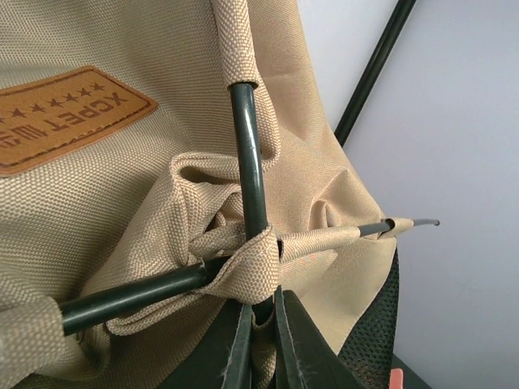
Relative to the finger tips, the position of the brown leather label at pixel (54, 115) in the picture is higher.
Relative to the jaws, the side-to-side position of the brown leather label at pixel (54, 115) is 6.8 cm to the left.
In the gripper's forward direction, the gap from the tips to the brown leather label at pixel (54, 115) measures 3.1 cm.
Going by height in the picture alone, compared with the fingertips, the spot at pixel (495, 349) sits lower.
